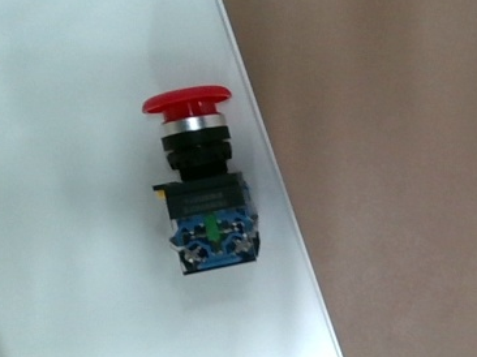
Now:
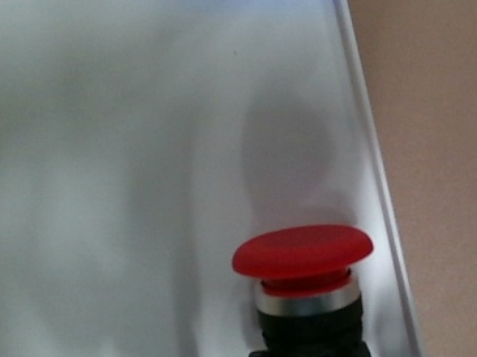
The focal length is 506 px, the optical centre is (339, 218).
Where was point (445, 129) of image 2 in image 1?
[296, 39]
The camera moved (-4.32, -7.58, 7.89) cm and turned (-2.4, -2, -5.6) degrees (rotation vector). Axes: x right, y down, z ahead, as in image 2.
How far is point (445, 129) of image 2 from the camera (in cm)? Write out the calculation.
Match in image 1: (296, 39)
Lens distortion: small
With the camera's turn undone = (296, 39) rotated by (2.4, 2, 5.6) degrees = (332, 13)
Disparity in y = 13 − 129 = -116 px
Pixels from centre = 13 − 218 = -205 px
Depth = (focal length × move down − pixels from centre × move ahead) / disparity = (506 × (-7.58) − (-205) × 7.89) / (-116) = (-3835.48 − (-1617.45)) / (-116) = -2218.03 / (-116) = 19.1 cm
